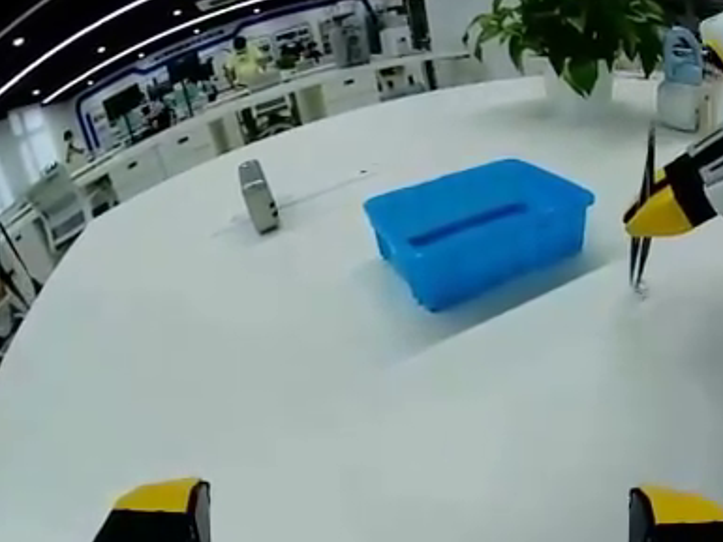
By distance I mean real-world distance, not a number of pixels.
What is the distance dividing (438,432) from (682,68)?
757 millimetres

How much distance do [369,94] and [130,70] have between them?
156.73 inches

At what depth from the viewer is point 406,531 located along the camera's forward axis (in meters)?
0.161

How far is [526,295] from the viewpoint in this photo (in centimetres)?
27.8

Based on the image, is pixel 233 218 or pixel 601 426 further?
pixel 233 218

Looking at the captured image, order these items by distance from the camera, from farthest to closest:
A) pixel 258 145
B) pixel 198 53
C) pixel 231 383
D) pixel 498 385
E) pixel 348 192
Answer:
pixel 198 53 > pixel 258 145 > pixel 348 192 > pixel 231 383 > pixel 498 385

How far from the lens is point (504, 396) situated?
21.2 cm

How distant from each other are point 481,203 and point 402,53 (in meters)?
3.216

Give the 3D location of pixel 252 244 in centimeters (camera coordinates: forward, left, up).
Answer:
(46.9, 13.3, 3.3)

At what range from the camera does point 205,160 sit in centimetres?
235.3

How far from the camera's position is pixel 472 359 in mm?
243

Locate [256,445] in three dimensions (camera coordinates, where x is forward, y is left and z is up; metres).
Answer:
(0.227, 0.070, -0.108)

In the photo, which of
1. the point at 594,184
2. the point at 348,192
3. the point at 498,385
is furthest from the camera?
the point at 348,192

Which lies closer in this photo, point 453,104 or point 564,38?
point 564,38

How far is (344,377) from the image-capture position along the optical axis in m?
0.258

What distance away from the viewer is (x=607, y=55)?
1.707 feet

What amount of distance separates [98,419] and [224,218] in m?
0.359

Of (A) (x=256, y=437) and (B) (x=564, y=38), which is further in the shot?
(B) (x=564, y=38)

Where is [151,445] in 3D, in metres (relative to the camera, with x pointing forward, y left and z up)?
(0.245, 0.162, -0.124)

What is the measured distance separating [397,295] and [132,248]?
1.688 feet

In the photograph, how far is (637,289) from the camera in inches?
9.83

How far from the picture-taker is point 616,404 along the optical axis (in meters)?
0.182

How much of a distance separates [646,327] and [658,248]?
11.1cm
